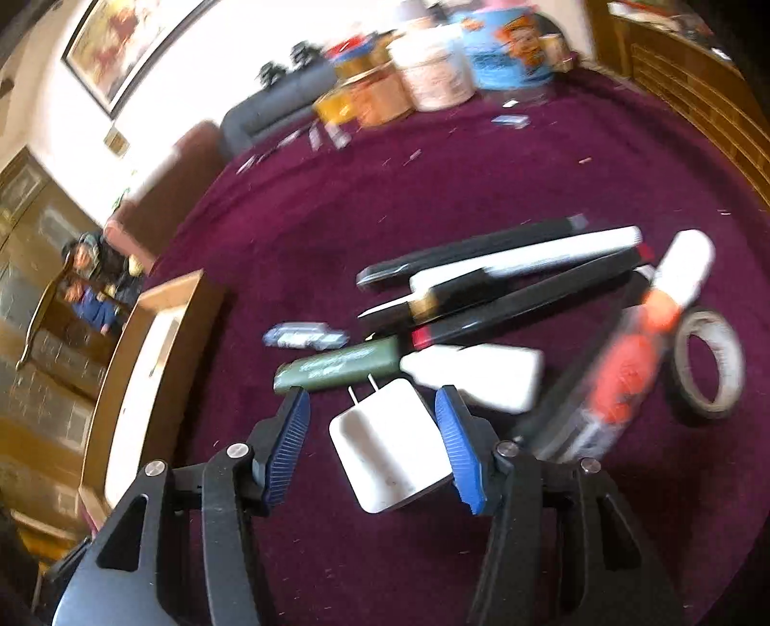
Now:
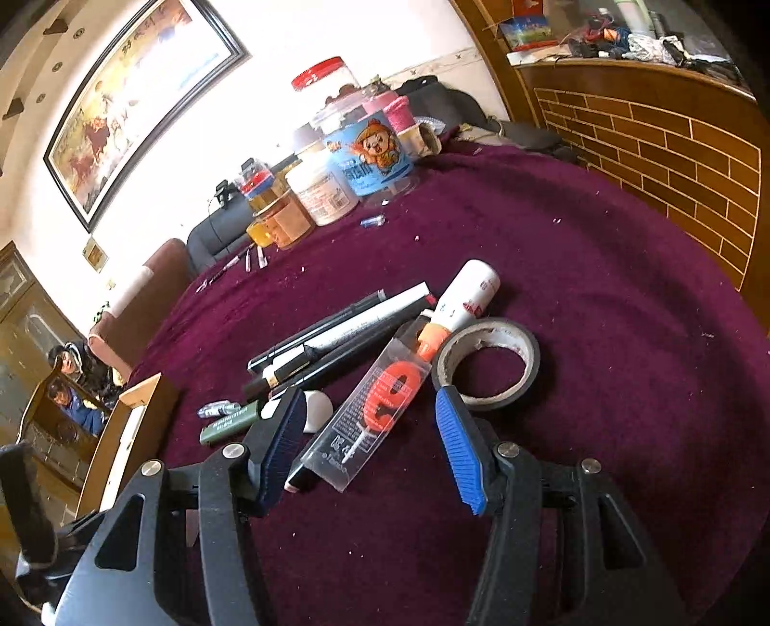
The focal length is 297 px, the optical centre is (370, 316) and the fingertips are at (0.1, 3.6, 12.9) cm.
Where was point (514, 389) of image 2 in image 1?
[724, 397]
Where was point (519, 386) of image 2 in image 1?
[727, 393]
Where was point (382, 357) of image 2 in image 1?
[622, 324]
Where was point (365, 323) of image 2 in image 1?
[559, 258]
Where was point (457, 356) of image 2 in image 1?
[681, 340]
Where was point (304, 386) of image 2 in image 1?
[477, 332]
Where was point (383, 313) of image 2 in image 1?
[583, 253]
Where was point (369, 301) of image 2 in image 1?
[557, 228]
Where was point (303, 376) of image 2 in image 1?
[479, 316]
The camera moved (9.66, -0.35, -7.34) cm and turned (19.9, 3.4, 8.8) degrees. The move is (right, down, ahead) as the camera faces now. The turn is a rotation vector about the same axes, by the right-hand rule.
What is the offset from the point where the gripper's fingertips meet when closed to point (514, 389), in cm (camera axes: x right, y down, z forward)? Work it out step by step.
Match in image 1: (724, 397)
Lens distortion: too large to triangulate
Depth by eye ≈ 12.3 cm
Right of the camera ≈ 6.7 cm
Down from the camera ≈ 3.4 cm
From the fingertips = (right, down, depth) - fingertips = (6.7, 3.4, 12.3) - (0.1, 3.6, 12.9) = (6.6, -0.2, -0.6) cm
If I closed now, would that point be between the fingertips? no
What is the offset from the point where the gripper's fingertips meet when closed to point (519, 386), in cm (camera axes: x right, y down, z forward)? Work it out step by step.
Match in image 1: (727, 393)
Lens distortion: too large to triangulate
Depth by eye ≈ 12.3 cm
Right of the camera ≈ 6.9 cm
Down from the camera ≈ 3.3 cm
From the fingertips = (right, down, depth) - fingertips = (6.9, 3.3, 12.3) - (0.1, 3.6, 12.9) = (6.8, -0.3, -0.6) cm
If I closed now, would that point be between the fingertips? no
